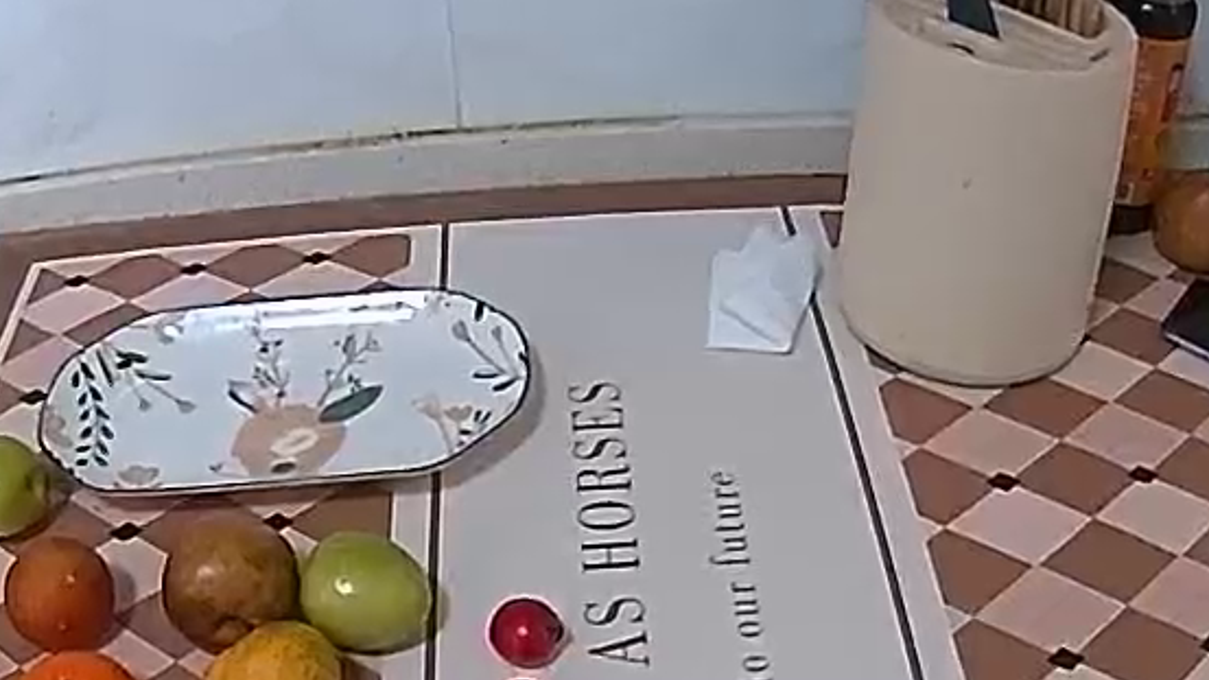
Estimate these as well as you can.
With the photo rotated by one half turn, is the brown fruit near (230, 576) to the left or right of the white tissue?
Answer: Right.
Suppose the white tissue is pushed on its right side, camera view. Does it slide toward the brown fruit near (230, 576)?
Answer: Yes.
